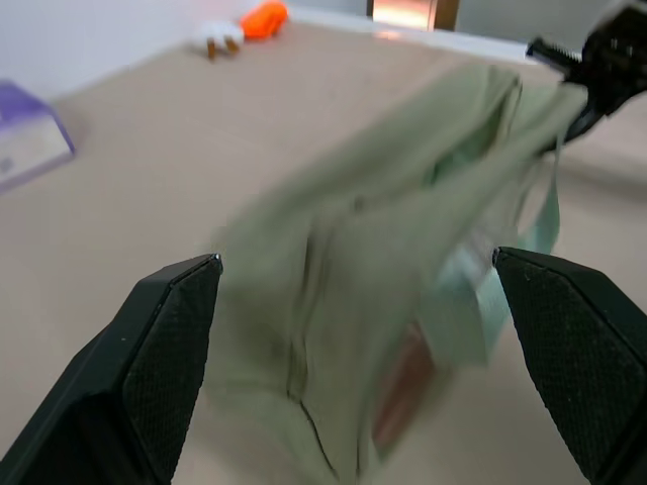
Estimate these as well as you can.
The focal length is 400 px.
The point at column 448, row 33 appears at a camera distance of 72.9 centimetres.
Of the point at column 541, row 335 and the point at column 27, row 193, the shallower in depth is the point at column 541, row 335.
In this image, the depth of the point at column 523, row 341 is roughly 9.1 centimetres.
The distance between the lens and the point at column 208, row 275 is 9.4 centimetres.
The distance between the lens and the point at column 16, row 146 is 39.8 centimetres.
